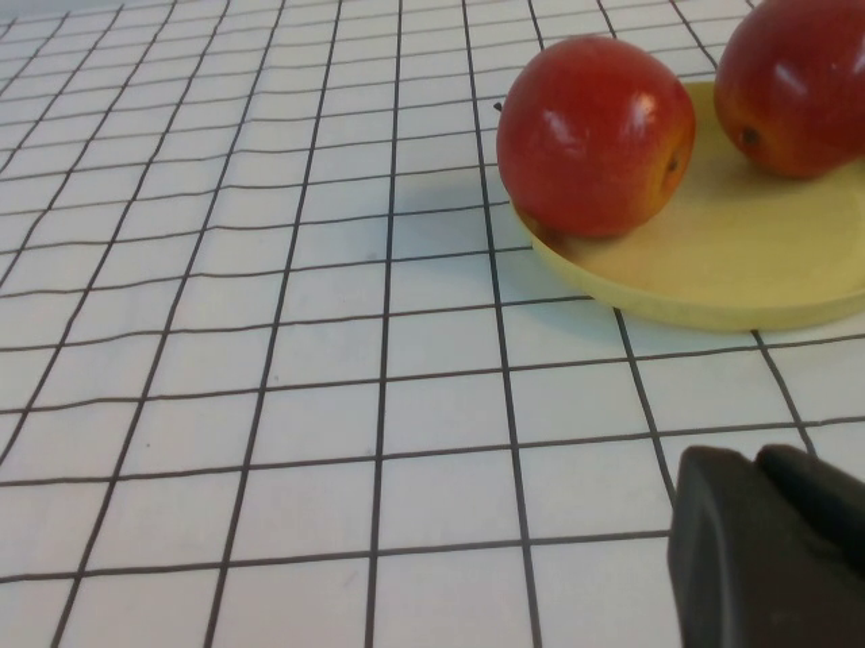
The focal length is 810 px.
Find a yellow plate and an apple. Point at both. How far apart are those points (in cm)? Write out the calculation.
Yellow plate: at (749, 250), depth ≈ 35.0 cm
Apple: at (596, 134), depth ≈ 32.0 cm
Difference across the image ≈ 8.3 cm
Depth difference = 35.0 - 32.0 = 3.0 cm
Distance = √(difference across the image² + depth difference²) = √(8.3² + 3.0²) = 8.8 cm
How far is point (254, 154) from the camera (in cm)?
47.7
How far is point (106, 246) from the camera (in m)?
0.42
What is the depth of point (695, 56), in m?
0.50
